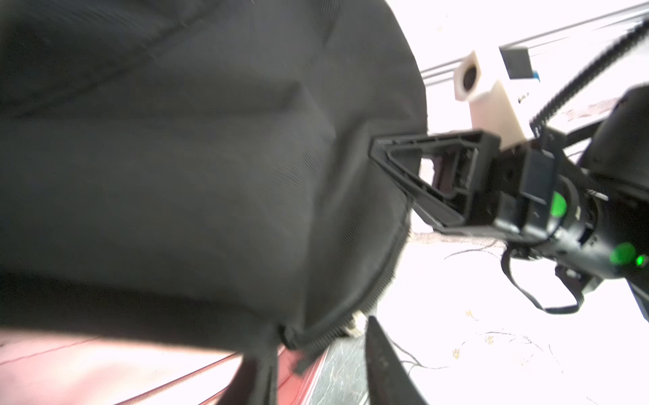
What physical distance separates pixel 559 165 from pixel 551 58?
62.0 centimetres

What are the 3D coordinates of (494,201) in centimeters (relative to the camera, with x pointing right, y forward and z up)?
(9.5, 13.0, -0.1)

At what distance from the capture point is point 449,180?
0.16 m

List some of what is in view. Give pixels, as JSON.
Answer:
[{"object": "zipper", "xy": [379, 288]}]

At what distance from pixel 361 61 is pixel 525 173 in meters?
0.13

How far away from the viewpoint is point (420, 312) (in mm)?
621

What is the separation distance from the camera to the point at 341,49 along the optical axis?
0.16 m

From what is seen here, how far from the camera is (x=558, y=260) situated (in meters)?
0.15

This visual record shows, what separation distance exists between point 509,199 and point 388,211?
6.8cm

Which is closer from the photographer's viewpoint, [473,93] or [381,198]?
[381,198]

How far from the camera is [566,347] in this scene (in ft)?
1.54

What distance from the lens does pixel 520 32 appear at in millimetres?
518

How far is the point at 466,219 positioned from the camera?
14.3 cm

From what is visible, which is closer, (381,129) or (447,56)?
(381,129)

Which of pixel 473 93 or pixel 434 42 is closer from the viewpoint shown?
pixel 473 93

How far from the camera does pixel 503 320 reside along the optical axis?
0.53 metres

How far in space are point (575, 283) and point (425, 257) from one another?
46.6 cm

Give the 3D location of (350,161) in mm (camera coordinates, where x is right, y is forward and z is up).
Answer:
(15, 159, 25)
